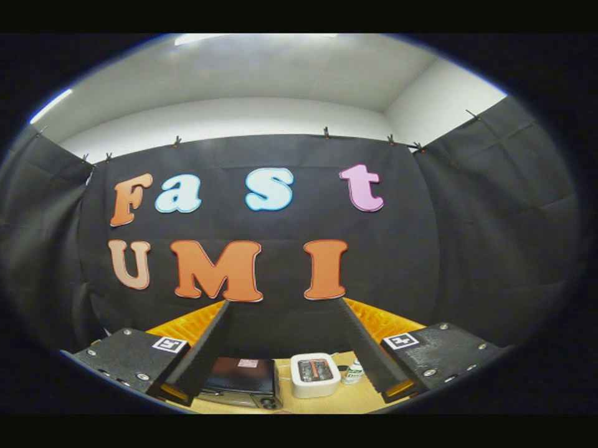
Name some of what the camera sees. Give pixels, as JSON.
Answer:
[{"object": "small white toaster", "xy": [316, 374]}, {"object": "small bottle", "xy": [353, 372]}, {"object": "dark toaster oven", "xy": [245, 380]}]

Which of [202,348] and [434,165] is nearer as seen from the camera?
[202,348]

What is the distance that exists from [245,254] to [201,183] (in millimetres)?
383

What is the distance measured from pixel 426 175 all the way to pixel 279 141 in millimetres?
789

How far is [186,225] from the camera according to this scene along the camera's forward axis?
2.315ft

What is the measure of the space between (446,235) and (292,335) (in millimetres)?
860

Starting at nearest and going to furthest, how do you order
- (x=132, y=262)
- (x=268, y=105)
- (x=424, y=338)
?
(x=424, y=338)
(x=132, y=262)
(x=268, y=105)

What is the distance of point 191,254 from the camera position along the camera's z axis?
26.70 inches

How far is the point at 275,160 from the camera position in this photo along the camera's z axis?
2.688ft

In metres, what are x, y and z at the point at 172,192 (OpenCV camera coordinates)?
(-0.527, -0.158, 0.729)

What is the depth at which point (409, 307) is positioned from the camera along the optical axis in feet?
2.420

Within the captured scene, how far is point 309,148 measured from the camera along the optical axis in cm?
85.7

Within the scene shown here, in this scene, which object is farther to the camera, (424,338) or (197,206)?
(197,206)

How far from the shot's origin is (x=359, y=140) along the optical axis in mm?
914

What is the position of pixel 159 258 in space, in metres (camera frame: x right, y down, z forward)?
(-0.549, 0.152, 0.659)

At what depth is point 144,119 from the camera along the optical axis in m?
1.295

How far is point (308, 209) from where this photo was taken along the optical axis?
2.558 feet

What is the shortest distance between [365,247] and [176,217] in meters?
0.766
